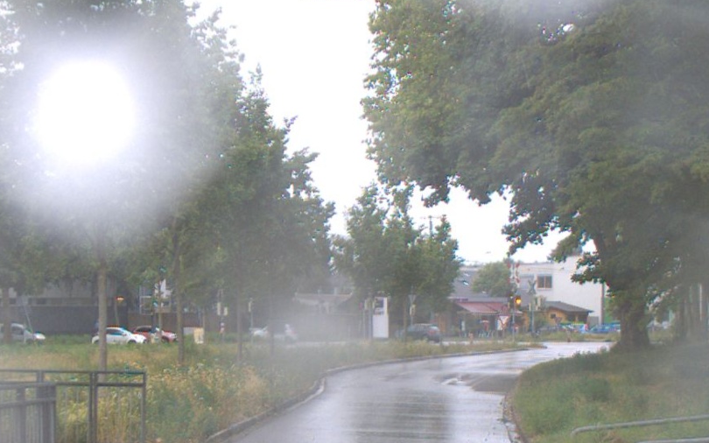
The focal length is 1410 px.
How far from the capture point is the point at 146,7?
65.5 feet

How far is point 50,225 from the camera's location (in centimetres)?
1977

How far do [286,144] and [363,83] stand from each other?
7.41m

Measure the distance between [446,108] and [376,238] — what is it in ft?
64.5

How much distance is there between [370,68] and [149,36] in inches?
1048

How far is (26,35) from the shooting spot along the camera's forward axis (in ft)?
64.9

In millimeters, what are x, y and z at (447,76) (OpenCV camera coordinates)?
(2726, -4058, 42180)

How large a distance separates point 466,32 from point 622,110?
606 inches

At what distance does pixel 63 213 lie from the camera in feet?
65.6

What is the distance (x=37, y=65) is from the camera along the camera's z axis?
19.6 metres

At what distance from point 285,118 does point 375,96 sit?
1310cm

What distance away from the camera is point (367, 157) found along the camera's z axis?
151 ft

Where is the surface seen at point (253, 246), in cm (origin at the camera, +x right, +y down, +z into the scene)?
(-240, 57, 3337)

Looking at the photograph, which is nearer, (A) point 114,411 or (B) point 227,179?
(A) point 114,411

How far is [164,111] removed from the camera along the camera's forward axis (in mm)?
20571

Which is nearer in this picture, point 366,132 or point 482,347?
point 366,132

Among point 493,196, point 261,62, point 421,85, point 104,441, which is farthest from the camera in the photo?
point 421,85

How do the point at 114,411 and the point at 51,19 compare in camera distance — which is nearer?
the point at 114,411

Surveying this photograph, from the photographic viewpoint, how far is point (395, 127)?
42.4 metres

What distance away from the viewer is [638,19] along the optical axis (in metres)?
23.1

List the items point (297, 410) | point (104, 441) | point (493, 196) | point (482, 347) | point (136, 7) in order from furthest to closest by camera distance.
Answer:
1. point (482, 347)
2. point (493, 196)
3. point (297, 410)
4. point (136, 7)
5. point (104, 441)

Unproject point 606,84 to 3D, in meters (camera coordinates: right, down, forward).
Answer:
(4.96, -2.56, 28.39)

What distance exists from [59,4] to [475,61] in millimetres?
21004
